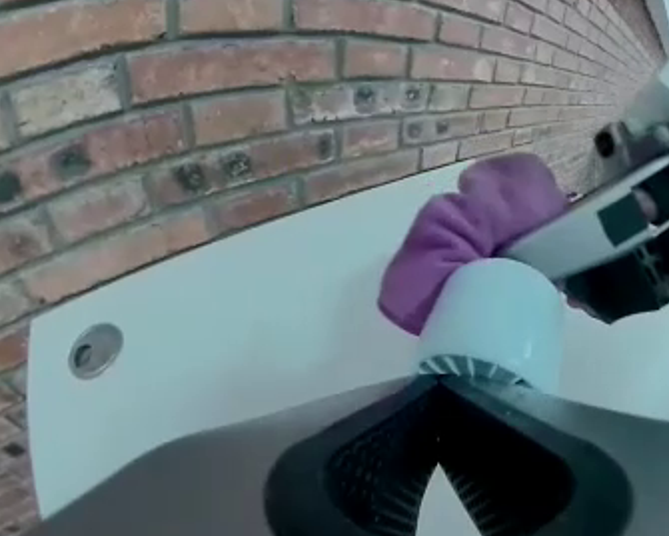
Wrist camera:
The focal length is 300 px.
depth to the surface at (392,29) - 34cm.
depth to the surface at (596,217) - 10cm.
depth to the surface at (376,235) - 42cm.
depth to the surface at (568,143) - 91cm.
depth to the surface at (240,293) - 36cm.
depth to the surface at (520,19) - 42cm.
